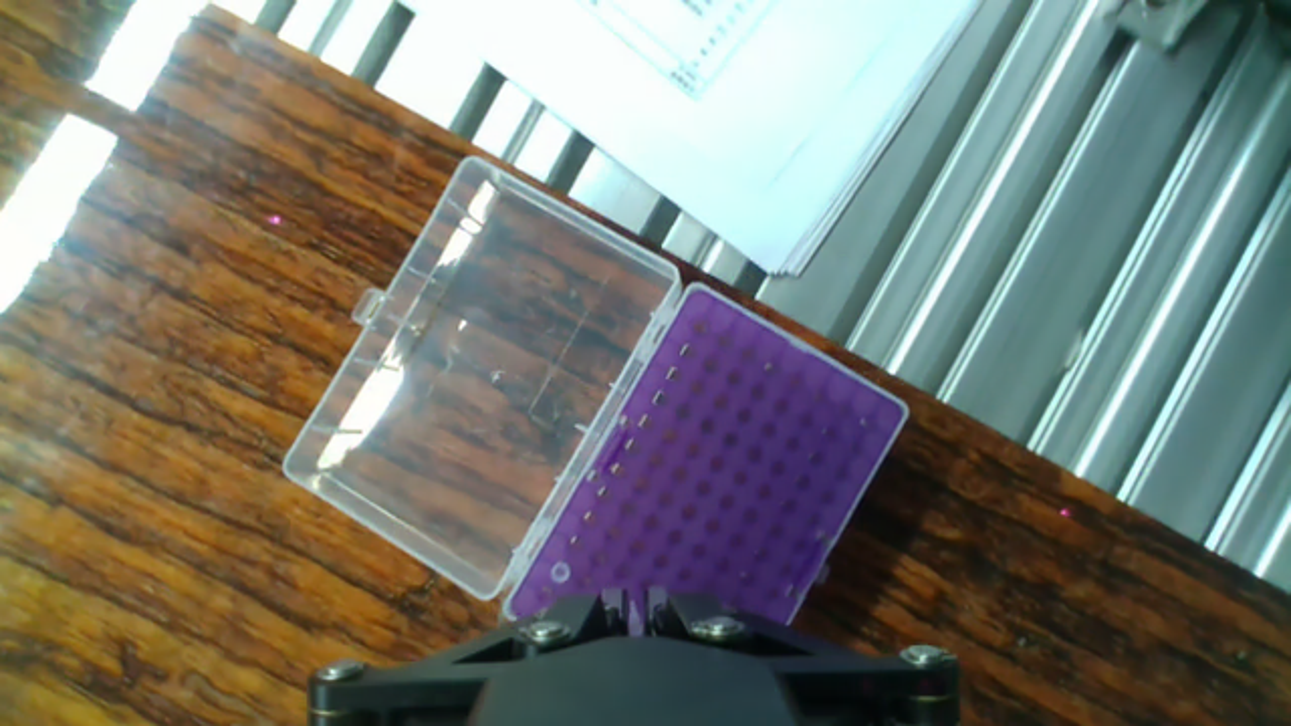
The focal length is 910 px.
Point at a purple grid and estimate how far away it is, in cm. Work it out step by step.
Position in the image: (711, 507)
Edge pixels: (604, 448), (819, 572)
Apparent size = √((819 - 604)² + (572 - 448)²) = 248 px
True size ≈ 7.9 cm
Depth = focal length × true size / apparent size = 910 × 7.9 / 248 = 29.0 cm
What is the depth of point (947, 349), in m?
0.343
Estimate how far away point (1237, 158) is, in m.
0.350
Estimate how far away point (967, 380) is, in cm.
34.3
